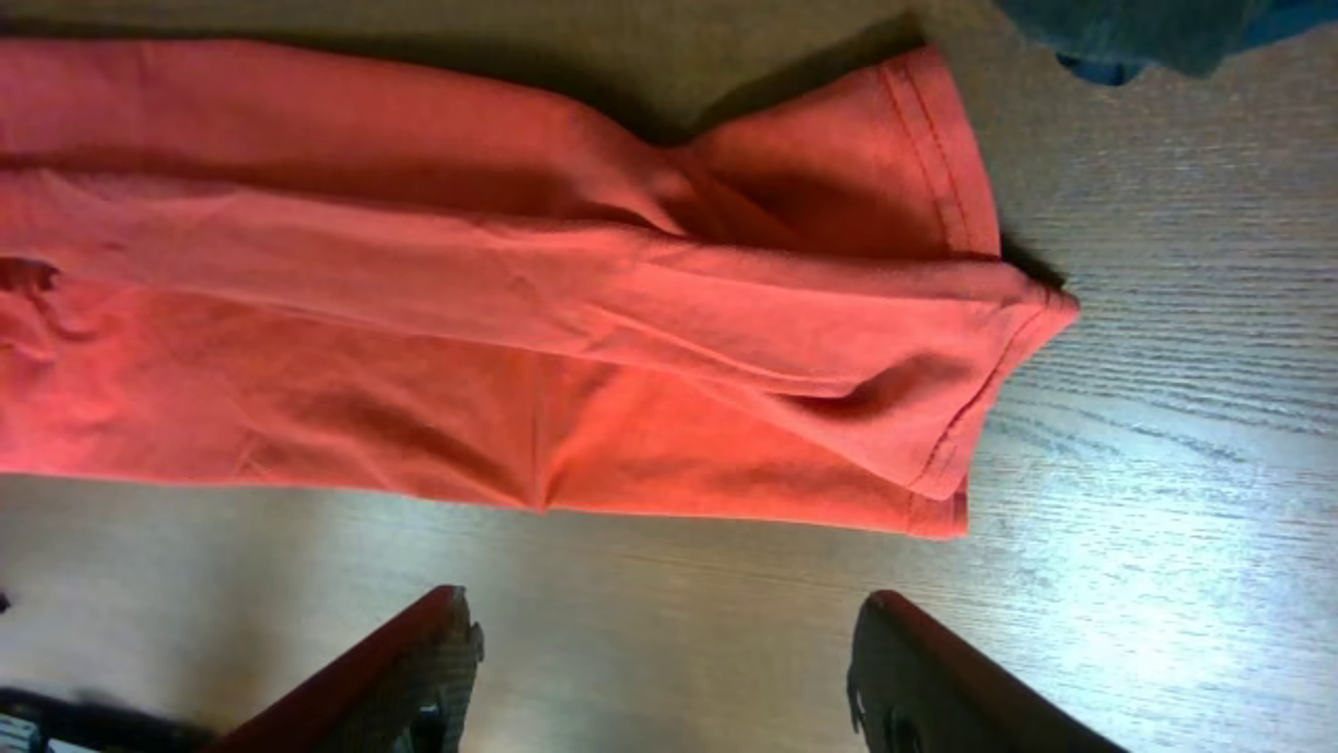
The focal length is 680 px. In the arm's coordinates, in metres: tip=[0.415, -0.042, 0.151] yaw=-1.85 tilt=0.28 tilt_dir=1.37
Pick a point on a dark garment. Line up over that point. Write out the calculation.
Dark garment: at (1113, 38)
Spot straight below the gripper: (778, 322)
Error right in the image: about 0.064 m
Error up in the image: about 0.075 m
Image right, in the arm's axes = (cos(yaw), sin(yaw)) = (cos(-1.85), sin(-1.85)) = (-0.276, -0.961)
Image up, in the arm's axes = (-sin(yaw), cos(yaw)) = (0.961, -0.276)
Move = error right * image right + error up * image up = 0.064 * (-0.276, -0.961) + 0.075 * (0.961, -0.276) = (0.054, -0.082) m
Target = tip + move = (0.415, -0.042) + (0.054, -0.082) = (0.469, -0.124) m
Length of the move = sqrt(0.054^2 + (-0.082)^2) = 0.098 m
Lined up already (within 0.02 m)? 0.098 >= 0.02, so no
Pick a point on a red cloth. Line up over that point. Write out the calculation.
Red cloth: at (410, 291)
Spot straight below the gripper: (778, 322)
Error right in the image: about -0.128 m
Error up in the image: about -0.006 m, ignoring height (the point only appears above the landing spot because of the viewpoint)
Image right, in the arm's axes = (cos(yaw), sin(yaw)) = (cos(-1.85), sin(-1.85)) = (-0.276, -0.961)
Image up, in the arm's axes = (-sin(yaw), cos(yaw)) = (0.961, -0.276)
Move = error right * image right + error up * image up = -0.128 * (-0.276, -0.961) + (-0.006) * (0.961, -0.276) = (0.030, 0.125) m
Target = tip + move = (0.415, -0.042) + (0.030, 0.125) = (0.445, 0.083) m
Length of the move = sqrt(0.030^2 + 0.125^2) = 0.129 m
Lined up already (within 0.02 m)? 0.129 >= 0.02, so no
